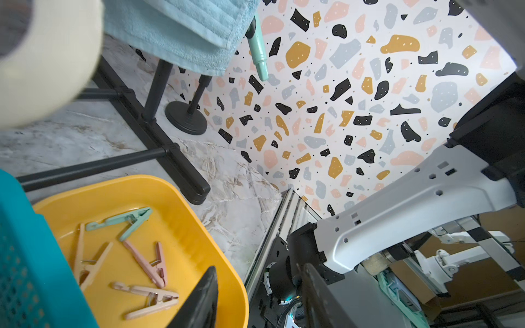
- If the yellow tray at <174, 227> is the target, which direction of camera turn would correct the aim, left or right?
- left
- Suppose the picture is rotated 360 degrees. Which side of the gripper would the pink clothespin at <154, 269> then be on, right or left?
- left
